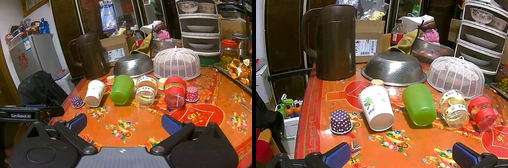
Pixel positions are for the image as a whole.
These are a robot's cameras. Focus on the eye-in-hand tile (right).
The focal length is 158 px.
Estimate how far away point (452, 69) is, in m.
0.476
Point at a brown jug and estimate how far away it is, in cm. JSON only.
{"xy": [333, 42], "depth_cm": 43.3}
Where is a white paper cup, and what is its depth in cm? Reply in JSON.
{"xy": [376, 110], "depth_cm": 28.7}
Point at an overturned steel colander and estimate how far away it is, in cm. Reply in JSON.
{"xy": [395, 68], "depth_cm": 50.4}
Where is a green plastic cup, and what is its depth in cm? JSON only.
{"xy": [419, 104], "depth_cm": 32.2}
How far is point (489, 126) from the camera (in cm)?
34.1
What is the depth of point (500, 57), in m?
0.580
